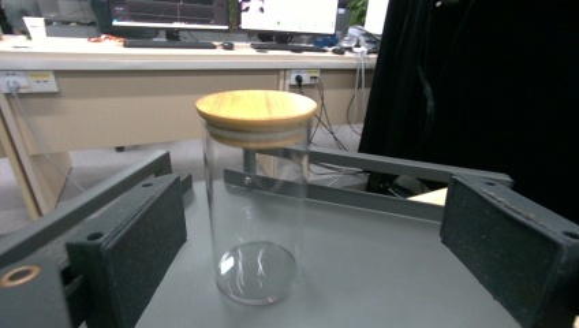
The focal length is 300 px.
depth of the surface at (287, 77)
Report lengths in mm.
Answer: 1508mm
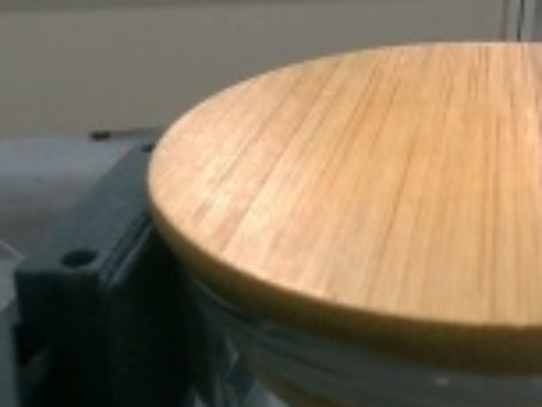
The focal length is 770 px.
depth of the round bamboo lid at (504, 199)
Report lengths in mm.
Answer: 70mm
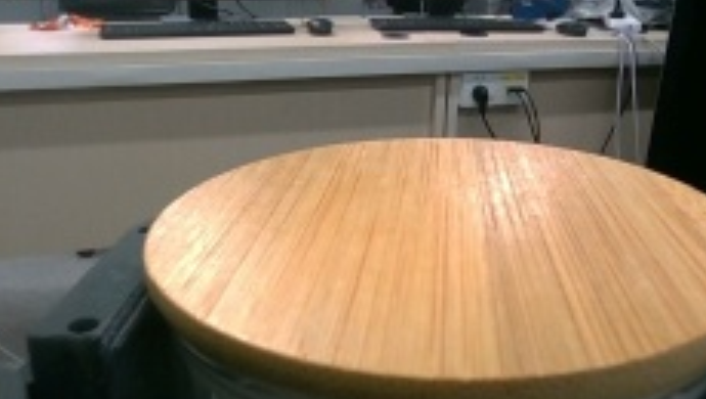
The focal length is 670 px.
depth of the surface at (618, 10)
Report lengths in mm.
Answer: 1707mm
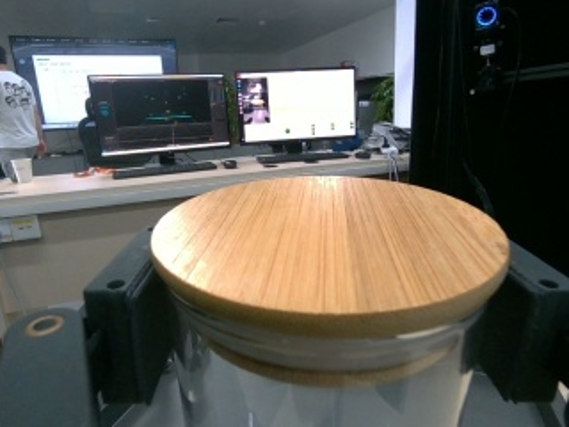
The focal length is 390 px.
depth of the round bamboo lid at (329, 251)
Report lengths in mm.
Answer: 72mm
